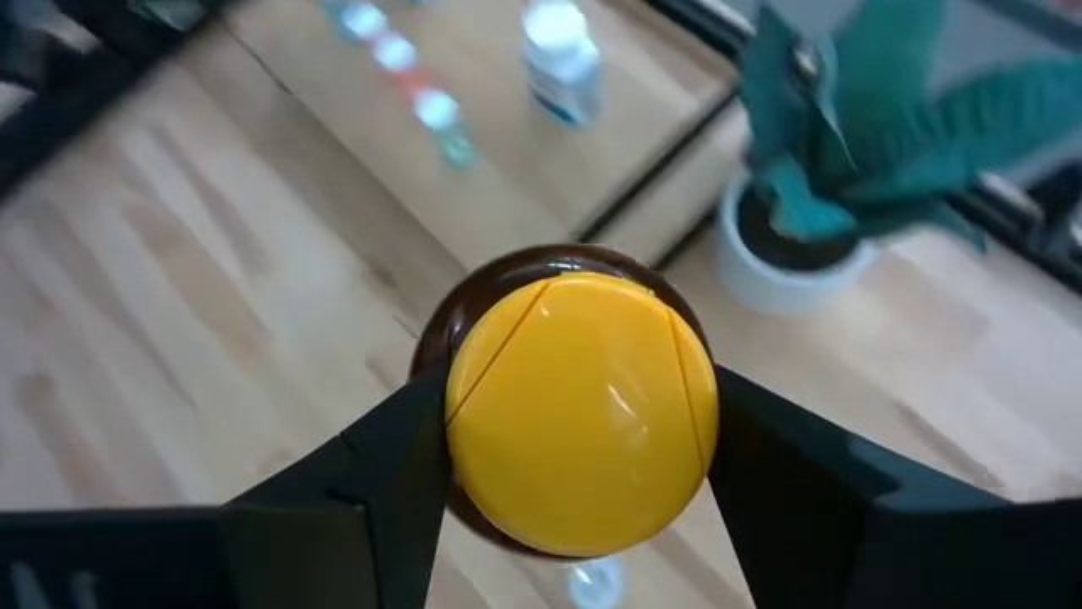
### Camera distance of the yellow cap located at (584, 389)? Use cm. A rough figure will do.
9 centimetres

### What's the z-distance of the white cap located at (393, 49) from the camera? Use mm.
404 millimetres

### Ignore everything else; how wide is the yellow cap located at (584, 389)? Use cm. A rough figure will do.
4 centimetres

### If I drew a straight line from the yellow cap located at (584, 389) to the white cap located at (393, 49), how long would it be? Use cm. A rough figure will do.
39 centimetres

